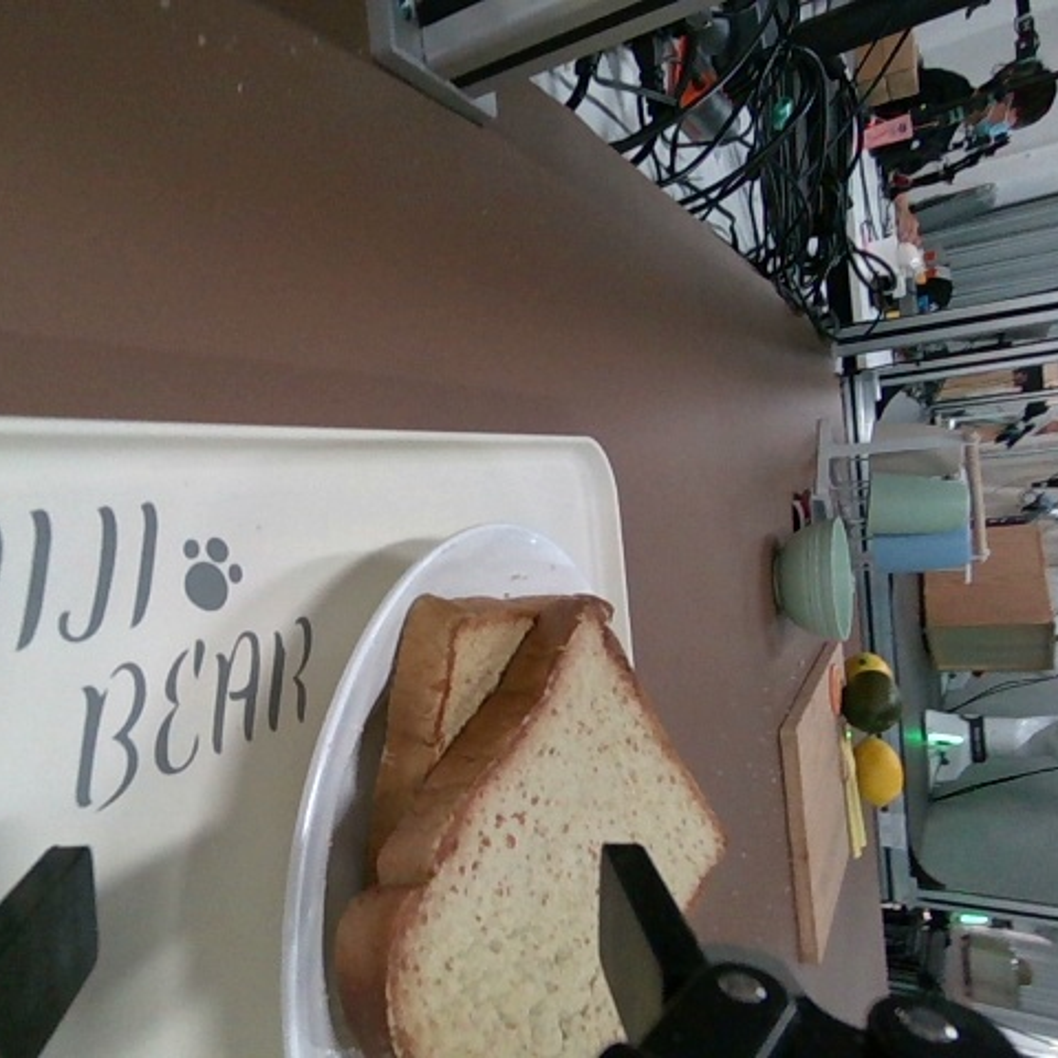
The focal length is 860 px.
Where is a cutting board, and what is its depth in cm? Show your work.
Position in the image: (810, 737)
Edge pixels: (809, 672), (822, 956)
Span in pixels = sqrt((822 - 809)^2 + (956 - 672)^2) = 284 px
Actual span: about 28.3 cm
Distance from the camera = focal length * actual span / span in pixels = 860 * 28.3 / 284 = 85.7 cm
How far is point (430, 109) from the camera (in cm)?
33.4
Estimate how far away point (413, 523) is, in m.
0.301
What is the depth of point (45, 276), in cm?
18.8
